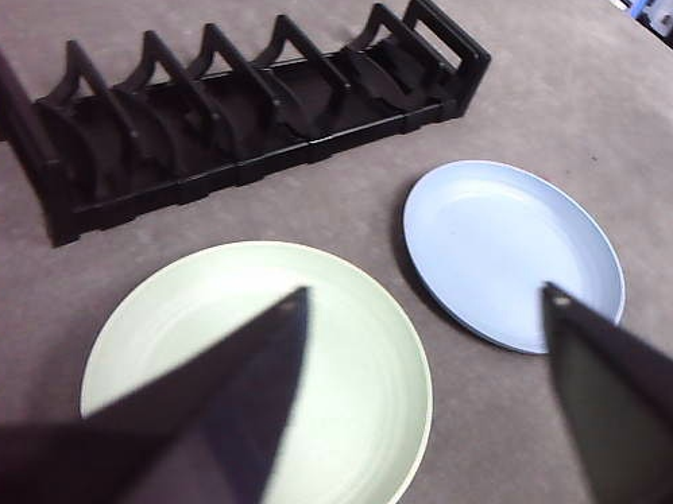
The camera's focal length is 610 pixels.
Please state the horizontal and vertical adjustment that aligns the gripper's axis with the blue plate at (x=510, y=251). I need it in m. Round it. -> Right by 0.07 m / down by 0.17 m
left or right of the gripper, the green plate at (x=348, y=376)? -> Left
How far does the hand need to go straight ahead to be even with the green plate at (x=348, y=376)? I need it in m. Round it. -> Approx. 0.22 m
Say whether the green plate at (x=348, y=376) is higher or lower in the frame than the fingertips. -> Lower
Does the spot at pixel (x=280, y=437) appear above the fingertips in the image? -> No
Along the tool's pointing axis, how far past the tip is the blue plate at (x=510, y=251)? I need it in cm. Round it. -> Approx. 37 cm
